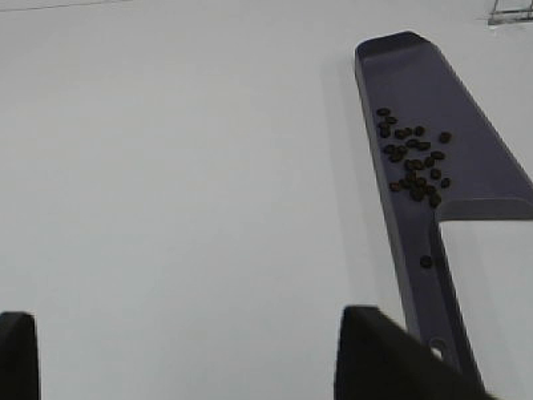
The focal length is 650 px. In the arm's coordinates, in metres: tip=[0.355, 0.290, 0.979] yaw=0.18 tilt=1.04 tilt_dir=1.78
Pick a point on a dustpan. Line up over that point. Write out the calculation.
Dustpan: pixel (432, 148)
Going straight down, the gripper lands: below the picture
Offset right in the picture ≈ 0.169 m
Offset up in the picture ≈ 0.261 m
Picture right, in the arm's axes = (cos(yaw), sin(yaw)) = (cos(0.18), sin(0.18)) = (0.984, 0.179)
Picture up, in the arm's axes = (-sin(yaw), cos(yaw)) = (-0.179, 0.984)
Move = offset right × picture right + offset up × picture up = 0.169 × (0.984, 0.179) + 0.261 × (-0.179, 0.984) = (0.120, 0.287) m
New position = tip + move = (0.355, 0.290) + (0.120, 0.287) = (0.475, 0.577) m
Length of the move = √(0.120² + 0.287²) = 0.311 m
Lined up before moving (within 0.02 m)? 0.311 ≥ 0.02, so no
